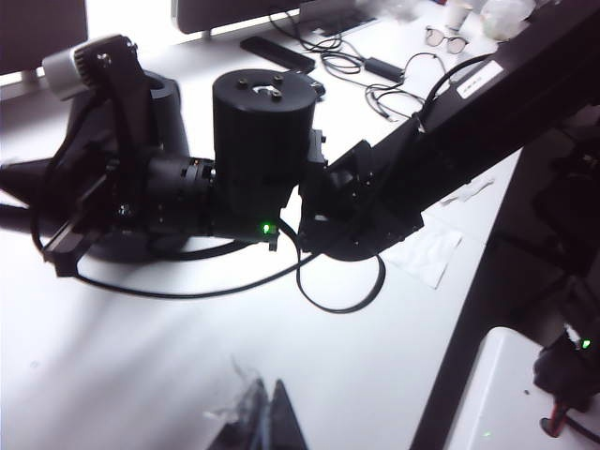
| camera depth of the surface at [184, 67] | 81.3 centimetres. |
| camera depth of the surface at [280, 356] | 41.1 centimetres. |
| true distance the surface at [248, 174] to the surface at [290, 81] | 6.0 centimetres. |
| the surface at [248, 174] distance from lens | 24.7 centimetres. |
